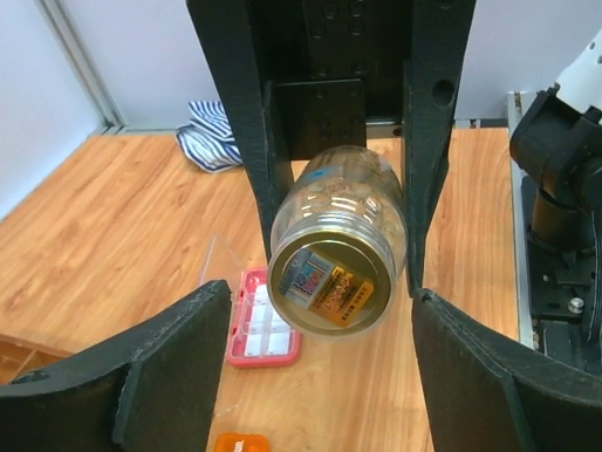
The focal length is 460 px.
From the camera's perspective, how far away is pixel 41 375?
0.242ft

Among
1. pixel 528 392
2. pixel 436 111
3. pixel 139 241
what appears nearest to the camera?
pixel 528 392

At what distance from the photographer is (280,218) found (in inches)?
6.40

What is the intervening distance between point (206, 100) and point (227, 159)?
0.782ft

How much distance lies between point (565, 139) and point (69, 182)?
0.693 meters

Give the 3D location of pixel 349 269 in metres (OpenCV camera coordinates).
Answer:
(0.014, 0.013, 0.133)

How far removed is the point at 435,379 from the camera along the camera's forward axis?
0.107 m

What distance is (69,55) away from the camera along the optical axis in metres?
0.828

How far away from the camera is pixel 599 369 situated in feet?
1.132

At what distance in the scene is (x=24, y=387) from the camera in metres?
0.062

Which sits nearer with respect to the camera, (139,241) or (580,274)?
(580,274)

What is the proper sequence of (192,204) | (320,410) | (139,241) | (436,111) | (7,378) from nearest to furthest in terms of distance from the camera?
(436,111), (320,410), (7,378), (139,241), (192,204)

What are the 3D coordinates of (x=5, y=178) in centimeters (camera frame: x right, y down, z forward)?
(-46.5, -7.4, 72.8)

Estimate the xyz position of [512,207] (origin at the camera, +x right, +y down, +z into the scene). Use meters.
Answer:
(0.235, -0.020, 0.500)

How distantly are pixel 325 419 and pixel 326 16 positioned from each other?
11.94 inches

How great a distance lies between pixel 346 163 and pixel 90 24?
79.4cm

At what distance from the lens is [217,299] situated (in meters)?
0.135

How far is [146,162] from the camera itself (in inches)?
28.90

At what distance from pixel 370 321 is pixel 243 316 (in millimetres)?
322

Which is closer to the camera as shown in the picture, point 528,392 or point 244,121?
point 528,392

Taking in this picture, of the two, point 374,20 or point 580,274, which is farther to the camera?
point 580,274

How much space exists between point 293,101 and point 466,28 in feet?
0.254

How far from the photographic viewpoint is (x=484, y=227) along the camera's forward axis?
0.484 m
